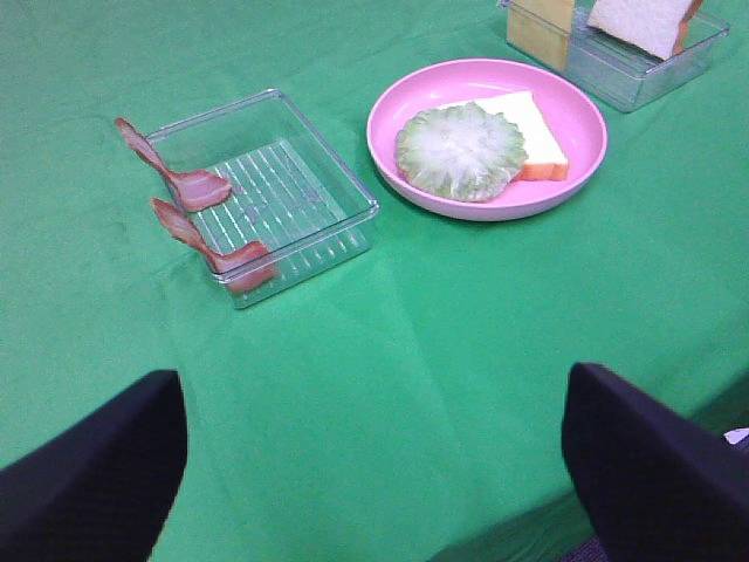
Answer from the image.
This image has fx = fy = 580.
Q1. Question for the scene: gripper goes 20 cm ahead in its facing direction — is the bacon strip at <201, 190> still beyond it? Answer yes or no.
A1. yes

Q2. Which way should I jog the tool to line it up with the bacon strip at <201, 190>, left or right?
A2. left

